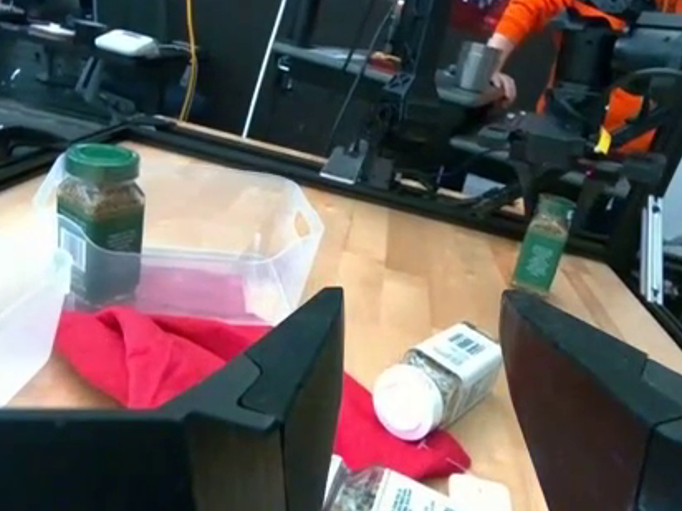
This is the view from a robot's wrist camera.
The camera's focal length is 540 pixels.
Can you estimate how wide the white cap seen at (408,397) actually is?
~46 millimetres
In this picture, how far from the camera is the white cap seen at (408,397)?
~333 millimetres
